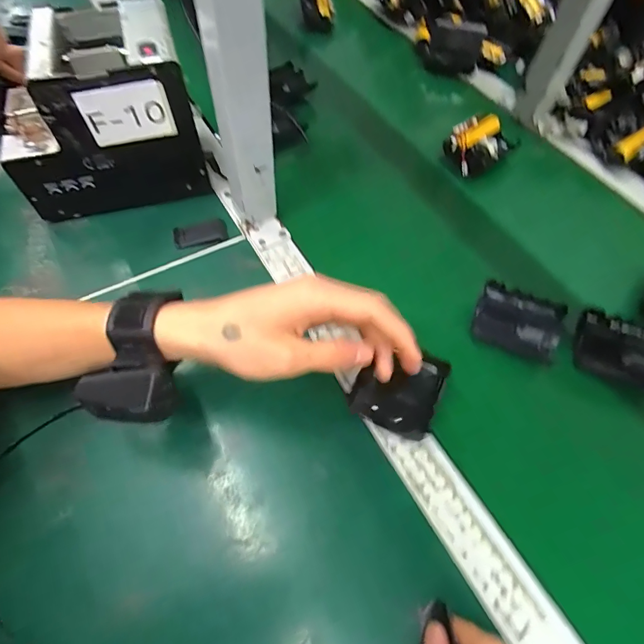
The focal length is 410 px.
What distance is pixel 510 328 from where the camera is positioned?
400 mm

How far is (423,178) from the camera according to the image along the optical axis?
1.743ft

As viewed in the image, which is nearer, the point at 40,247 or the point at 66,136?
the point at 66,136

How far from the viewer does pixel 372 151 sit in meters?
0.548

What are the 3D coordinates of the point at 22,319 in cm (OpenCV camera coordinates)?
(-21.3, -0.2, 28.9)

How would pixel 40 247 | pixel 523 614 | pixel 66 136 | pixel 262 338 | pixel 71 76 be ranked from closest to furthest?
pixel 262 338
pixel 523 614
pixel 71 76
pixel 66 136
pixel 40 247

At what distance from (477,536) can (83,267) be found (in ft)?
1.449

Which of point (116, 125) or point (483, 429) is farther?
point (483, 429)

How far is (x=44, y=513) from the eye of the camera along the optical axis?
0.294 m

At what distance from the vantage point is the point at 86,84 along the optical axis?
1.121ft

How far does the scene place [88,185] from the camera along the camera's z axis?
420mm

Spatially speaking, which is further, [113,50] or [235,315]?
[113,50]

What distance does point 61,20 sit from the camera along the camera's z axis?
39.7 centimetres

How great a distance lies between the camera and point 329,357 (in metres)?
0.263

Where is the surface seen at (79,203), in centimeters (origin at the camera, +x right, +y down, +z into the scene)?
(-25.8, -12.6, 43.4)

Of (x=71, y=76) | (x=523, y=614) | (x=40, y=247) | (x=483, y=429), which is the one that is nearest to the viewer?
(x=523, y=614)

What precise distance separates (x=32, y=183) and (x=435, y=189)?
0.452m

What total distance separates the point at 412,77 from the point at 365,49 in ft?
0.379

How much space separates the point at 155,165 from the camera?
1.394 feet

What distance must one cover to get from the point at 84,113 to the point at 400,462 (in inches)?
15.99

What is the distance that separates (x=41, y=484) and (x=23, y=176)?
288 mm

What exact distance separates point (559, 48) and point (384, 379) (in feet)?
1.647

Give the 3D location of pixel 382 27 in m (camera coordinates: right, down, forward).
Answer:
(0.120, -0.583, 0.804)
